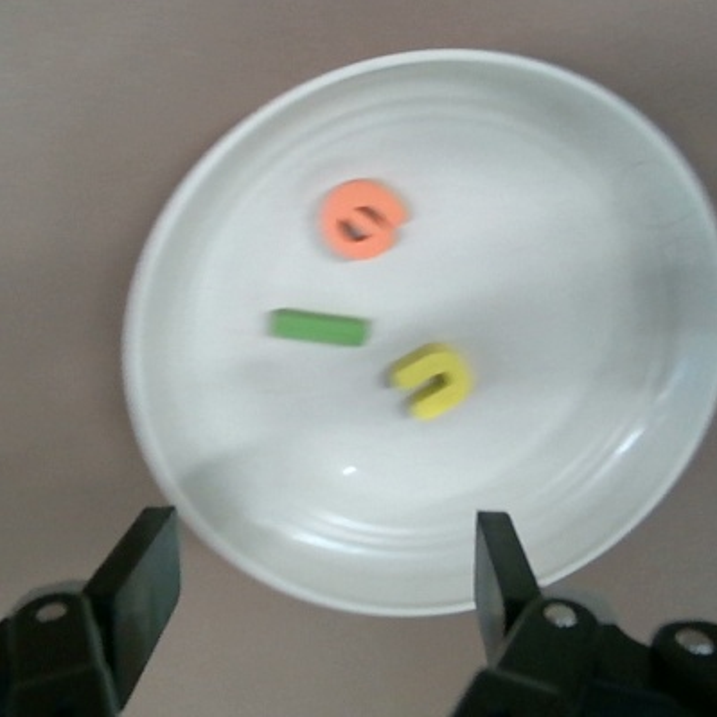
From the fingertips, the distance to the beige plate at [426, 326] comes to 10 centimeters.
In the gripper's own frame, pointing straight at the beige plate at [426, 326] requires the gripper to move up.
